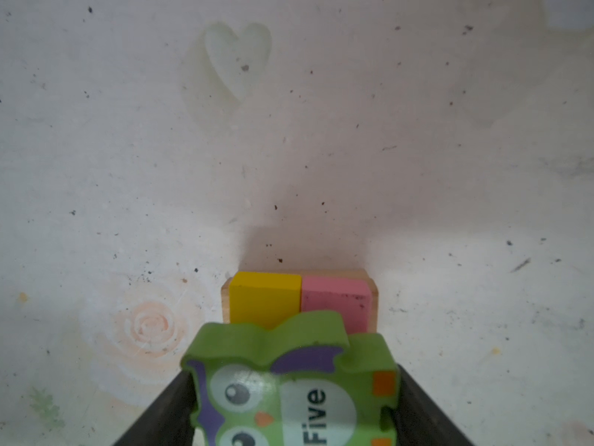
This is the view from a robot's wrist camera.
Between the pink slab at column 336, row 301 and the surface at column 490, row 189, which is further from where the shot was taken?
the surface at column 490, row 189
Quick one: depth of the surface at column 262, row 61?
~128 millimetres
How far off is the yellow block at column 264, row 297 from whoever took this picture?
~103 millimetres
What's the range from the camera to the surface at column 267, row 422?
~80 millimetres
